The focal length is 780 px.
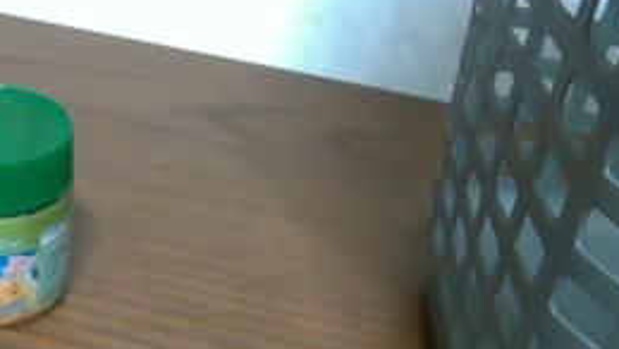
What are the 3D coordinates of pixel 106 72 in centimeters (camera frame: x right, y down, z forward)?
(-14.4, -7.1, 55.4)

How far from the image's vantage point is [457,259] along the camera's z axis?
1.088ft

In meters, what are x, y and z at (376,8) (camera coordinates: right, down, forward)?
(0.049, -0.122, 0.601)

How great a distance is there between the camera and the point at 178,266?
38.6cm

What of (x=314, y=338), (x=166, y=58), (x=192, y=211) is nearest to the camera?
(x=314, y=338)

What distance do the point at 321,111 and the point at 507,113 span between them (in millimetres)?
305

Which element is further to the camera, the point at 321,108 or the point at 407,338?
the point at 321,108

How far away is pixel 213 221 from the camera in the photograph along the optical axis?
0.427m

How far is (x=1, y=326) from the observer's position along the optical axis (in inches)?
12.67

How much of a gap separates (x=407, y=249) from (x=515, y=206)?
18.8 cm

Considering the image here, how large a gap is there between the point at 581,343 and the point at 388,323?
0.576 feet

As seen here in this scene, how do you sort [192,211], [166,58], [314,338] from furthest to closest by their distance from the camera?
[166,58], [192,211], [314,338]

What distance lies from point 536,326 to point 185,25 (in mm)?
441

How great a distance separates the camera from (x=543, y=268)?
22.6 centimetres

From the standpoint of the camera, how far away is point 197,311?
0.360m

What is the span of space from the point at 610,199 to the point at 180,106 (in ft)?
1.240

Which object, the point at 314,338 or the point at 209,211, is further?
the point at 209,211

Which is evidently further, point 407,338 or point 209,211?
point 209,211

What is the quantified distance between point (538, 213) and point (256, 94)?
366 millimetres

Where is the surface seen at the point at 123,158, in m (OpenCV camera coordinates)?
(-0.111, -0.009, 0.460)

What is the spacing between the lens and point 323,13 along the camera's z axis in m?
0.604

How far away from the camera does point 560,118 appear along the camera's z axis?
0.749ft

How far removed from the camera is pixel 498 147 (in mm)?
283
